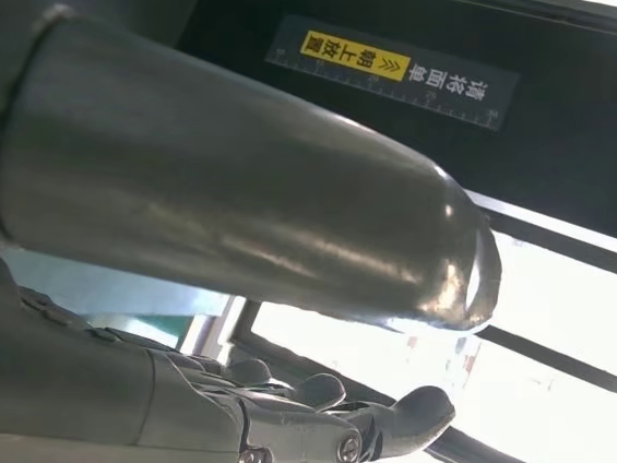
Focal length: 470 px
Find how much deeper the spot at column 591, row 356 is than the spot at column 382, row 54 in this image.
about 1948 millimeters
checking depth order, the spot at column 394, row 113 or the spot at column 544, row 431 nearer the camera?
the spot at column 394, row 113
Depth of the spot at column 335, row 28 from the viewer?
about 387 millimeters
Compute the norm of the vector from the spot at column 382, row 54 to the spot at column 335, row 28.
about 47 millimeters
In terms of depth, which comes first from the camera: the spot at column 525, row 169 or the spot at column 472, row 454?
the spot at column 525, row 169
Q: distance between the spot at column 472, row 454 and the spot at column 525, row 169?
about 2451 millimeters
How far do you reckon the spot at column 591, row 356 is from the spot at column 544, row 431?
about 444 millimeters
